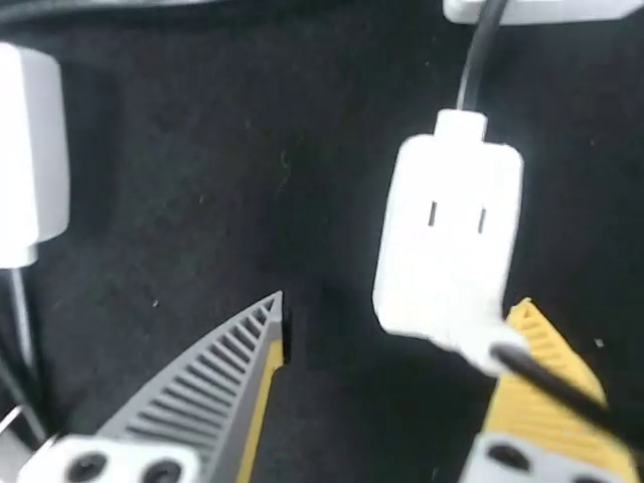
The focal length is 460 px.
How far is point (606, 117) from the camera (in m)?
0.129
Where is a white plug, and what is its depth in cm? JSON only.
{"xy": [455, 193], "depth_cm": 10.7}
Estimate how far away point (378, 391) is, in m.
0.137
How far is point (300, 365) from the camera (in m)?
0.137
